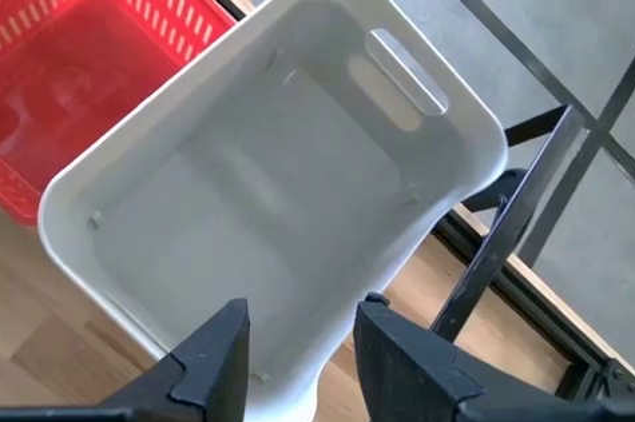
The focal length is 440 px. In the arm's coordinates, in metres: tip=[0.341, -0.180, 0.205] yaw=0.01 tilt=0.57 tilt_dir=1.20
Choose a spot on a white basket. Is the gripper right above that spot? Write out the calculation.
White basket: pixel (265, 188)
Where the gripper would land: (207, 314)
Offset right in the picture: about 0.033 m
Offset up in the picture: about 0.085 m
Picture right, in the arm's axes = (cos(yaw), sin(yaw)) = (cos(0.01), sin(0.01)) = (1.000, 0.010)
Picture up, in the arm's axes = (-sin(yaw), cos(yaw)) = (-0.010, 1.000)
Move = offset right * picture right + offset up * picture up = 0.033 * (1.000, 0.010) + 0.085 * (-0.010, 1.000) = (0.032, 0.085) m
New position = tip + move = (0.341, -0.180) + (0.032, 0.085) = (0.373, -0.095) m
Length of the move = sqrt(0.032^2 + 0.085^2) = 0.091 m
Lined up (within 0.02 m)? 0.091 >= 0.02, so no
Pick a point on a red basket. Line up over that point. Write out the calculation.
Red basket: pixel (10, 78)
Where the gripper would land: (207, 314)
Offset right in the picture: about -0.141 m
Offset up in the picture: about 0.157 m
Picture right, in the arm's axes = (cos(yaw), sin(yaw)) = (cos(0.01), sin(0.01)) = (1.000, 0.010)
Picture up, in the arm's axes = (-sin(yaw), cos(yaw)) = (-0.010, 1.000)
Move = offset right * picture right + offset up * picture up = -0.141 * (1.000, 0.010) + 0.157 * (-0.010, 1.000) = (-0.143, 0.156) m
New position = tip + move = (0.341, -0.180) + (-0.143, 0.156) = (0.198, -0.024) m
Length of the move = sqrt((-0.143)^2 + 0.156^2) = 0.212 m
Lined up to begin with (within 0.02 m)? 0.212 >= 0.02, so no
